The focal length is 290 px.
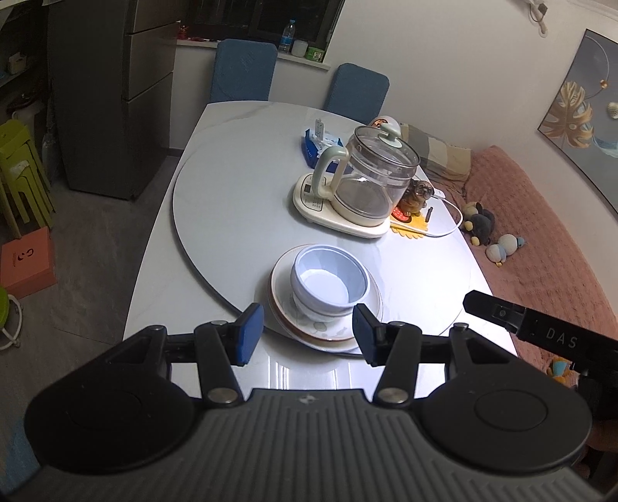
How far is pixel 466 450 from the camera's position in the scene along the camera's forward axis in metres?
0.038

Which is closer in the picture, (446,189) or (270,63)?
(270,63)

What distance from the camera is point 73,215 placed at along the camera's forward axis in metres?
1.318

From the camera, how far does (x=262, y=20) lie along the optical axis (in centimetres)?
137.2

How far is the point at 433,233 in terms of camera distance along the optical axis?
763mm

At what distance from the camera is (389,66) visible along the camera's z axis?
1.569 m

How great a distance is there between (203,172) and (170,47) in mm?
1223

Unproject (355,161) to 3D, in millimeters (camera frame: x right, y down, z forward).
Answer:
(92, -158, 545)

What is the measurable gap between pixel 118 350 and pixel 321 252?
1.357ft

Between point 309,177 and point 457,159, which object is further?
point 457,159

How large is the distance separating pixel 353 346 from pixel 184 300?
288 millimetres

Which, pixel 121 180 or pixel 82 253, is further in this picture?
pixel 121 180

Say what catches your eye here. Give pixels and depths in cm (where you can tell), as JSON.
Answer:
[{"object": "sofa", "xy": [541, 239], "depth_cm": 132.6}, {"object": "pale blue bowl", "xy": [328, 278], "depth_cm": 49.0}, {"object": "glass kettle", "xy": [370, 178]}, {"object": "round turntable", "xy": [216, 216], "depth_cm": 57.9}]

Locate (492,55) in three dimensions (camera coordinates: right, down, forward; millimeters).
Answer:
(1310, -1325, 1413)

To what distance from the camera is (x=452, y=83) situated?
63.77 inches

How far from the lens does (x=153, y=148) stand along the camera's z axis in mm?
1578

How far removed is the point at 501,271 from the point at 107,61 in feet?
7.732

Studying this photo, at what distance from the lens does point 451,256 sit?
0.720m
